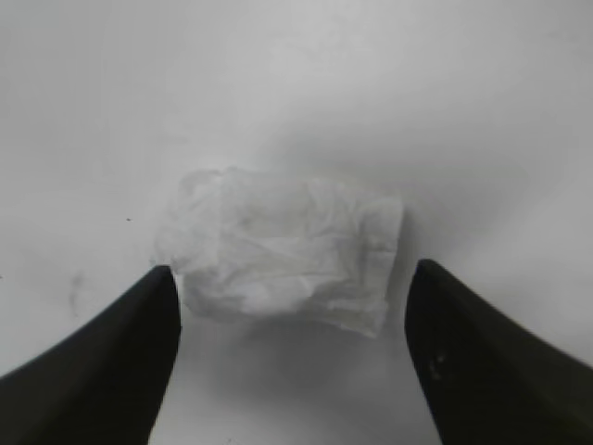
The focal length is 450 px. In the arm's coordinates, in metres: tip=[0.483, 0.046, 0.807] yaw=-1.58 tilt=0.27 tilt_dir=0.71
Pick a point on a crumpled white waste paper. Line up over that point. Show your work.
Crumpled white waste paper: pixel (283, 245)
Spot straight below the gripper: (297, 291)
Gap right in the image ≈ -0.005 m
Gap up in the image ≈ 0.012 m
Image right, in the arm's axes = (cos(yaw), sin(yaw)) = (cos(-1.58), sin(-1.58)) = (-0.009, -1.000)
Image up, in the arm's axes = (-sin(yaw), cos(yaw)) = (1.000, -0.009)
Move = gap right × image right + gap up × image up = -0.005 × (-0.009, -1.000) + 0.012 × (1.000, -0.009) = (0.012, 0.005) m
Goal = tip + move = (0.483, 0.046) + (0.012, 0.005) = (0.495, 0.051) m
Distance to move = √(0.012² + 0.005²) = 0.013 m
Lined up before the move (within 0.02 m)? 0.013 < 0.02, so yes
